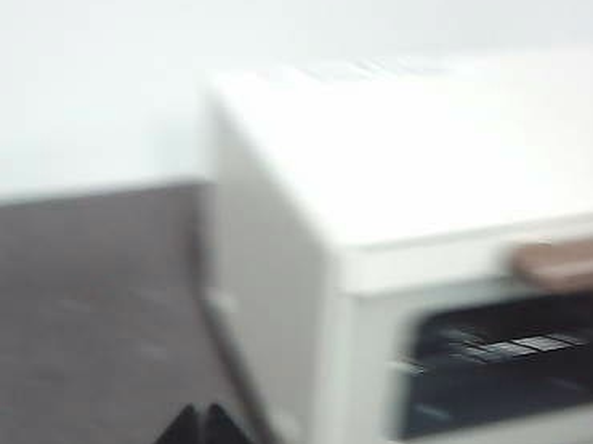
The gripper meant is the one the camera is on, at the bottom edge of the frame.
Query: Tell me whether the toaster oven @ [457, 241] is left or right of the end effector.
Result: right
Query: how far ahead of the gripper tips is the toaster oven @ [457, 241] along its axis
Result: 0.191 meters
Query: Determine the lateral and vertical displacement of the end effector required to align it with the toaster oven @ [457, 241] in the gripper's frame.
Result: right 0.108 meters, then down 0.036 meters
